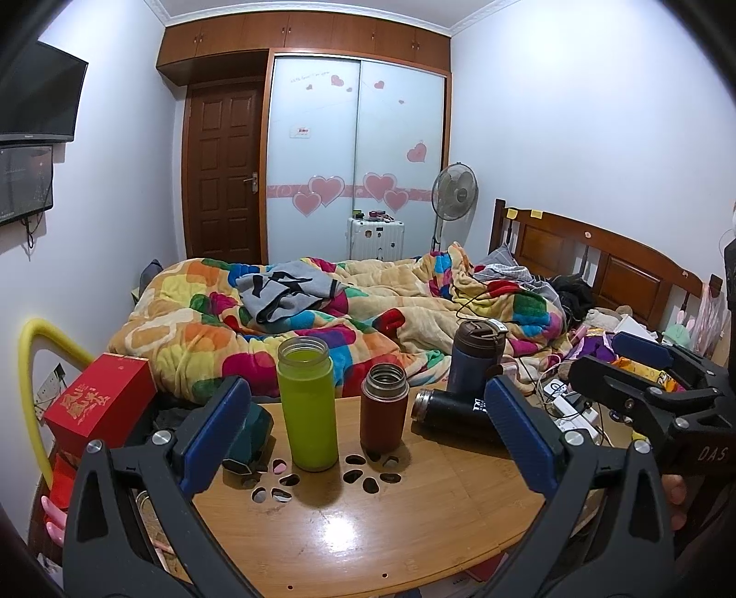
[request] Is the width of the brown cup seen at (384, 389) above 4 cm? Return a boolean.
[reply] True
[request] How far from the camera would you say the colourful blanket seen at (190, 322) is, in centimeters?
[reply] 64.5 cm
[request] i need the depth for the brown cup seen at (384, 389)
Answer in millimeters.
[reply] 322 mm
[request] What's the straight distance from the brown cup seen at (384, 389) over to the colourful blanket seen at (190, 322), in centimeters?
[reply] 59.2 cm
